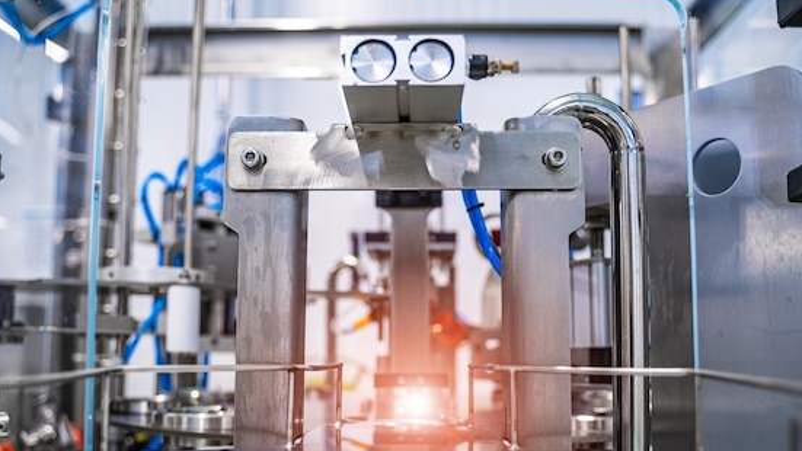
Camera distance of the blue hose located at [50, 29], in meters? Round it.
1.04
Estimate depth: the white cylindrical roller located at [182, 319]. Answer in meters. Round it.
1.00
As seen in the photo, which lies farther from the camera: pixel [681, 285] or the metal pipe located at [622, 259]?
pixel [681, 285]
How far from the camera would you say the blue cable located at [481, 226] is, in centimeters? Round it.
83
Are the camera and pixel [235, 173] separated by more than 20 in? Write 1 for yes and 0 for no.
1
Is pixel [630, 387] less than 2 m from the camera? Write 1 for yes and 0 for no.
1
